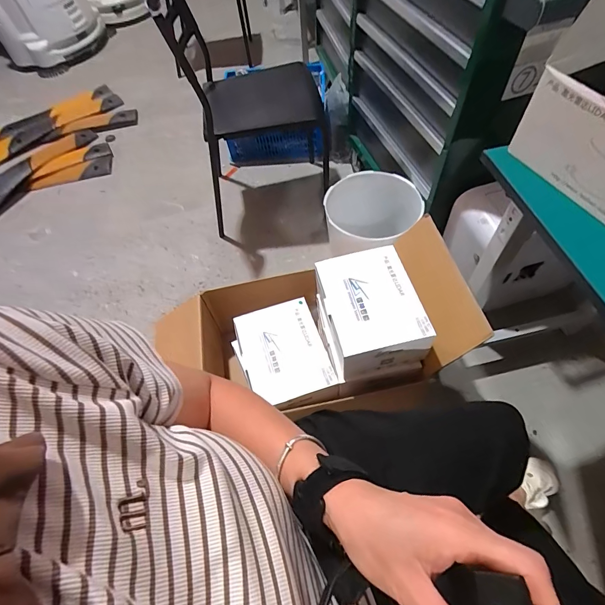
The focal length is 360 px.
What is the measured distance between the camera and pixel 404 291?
0.843m

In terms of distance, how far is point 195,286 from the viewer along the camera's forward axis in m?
1.431

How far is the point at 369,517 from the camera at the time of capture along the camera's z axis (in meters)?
0.246

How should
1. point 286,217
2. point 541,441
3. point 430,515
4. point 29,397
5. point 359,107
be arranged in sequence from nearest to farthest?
point 29,397, point 430,515, point 541,441, point 359,107, point 286,217

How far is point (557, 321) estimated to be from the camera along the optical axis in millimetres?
1075

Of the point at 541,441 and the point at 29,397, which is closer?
the point at 29,397

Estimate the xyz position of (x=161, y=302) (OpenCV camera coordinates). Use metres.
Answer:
(-0.555, 0.002, 1.425)

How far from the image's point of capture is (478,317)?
0.765m

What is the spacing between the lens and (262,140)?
1.538 m

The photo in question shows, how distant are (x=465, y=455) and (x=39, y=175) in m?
2.196

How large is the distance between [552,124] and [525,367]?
853mm

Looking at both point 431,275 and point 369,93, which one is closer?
point 431,275

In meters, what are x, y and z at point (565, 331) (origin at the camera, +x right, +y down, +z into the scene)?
(0.815, 0.091, 1.145)

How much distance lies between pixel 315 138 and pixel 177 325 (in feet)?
3.357

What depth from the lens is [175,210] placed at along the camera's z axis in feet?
5.281

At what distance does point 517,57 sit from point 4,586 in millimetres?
983

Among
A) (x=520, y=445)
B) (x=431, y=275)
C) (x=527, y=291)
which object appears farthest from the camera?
(x=527, y=291)

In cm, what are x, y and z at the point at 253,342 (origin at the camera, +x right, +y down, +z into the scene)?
(-12.6, 10.4, 94.1)

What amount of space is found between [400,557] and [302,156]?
65.67 inches

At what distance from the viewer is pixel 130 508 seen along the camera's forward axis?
0.201 m

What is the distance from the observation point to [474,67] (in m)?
0.748

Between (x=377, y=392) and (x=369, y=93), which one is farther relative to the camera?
(x=369, y=93)

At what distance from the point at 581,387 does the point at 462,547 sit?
3.729 ft
